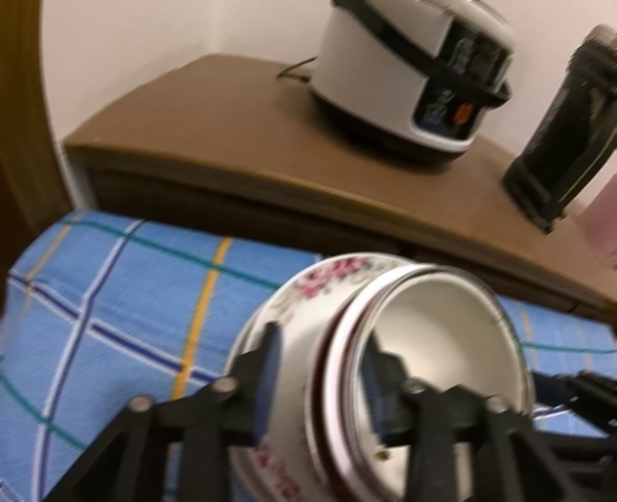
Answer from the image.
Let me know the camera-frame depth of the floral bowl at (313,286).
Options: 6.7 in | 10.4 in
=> 6.7 in
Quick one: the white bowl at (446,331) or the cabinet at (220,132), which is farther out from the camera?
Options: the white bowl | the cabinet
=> the cabinet
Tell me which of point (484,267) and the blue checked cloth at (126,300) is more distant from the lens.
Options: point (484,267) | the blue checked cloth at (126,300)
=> point (484,267)
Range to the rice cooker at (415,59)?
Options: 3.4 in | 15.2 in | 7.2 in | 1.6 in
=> 7.2 in
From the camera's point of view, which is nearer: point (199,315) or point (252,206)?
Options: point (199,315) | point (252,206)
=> point (199,315)
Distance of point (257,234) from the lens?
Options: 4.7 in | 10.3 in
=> 10.3 in
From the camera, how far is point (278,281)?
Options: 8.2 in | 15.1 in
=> 8.2 in
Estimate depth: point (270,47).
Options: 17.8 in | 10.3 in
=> 17.8 in
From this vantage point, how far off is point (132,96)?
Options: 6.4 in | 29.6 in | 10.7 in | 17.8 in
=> 10.7 in
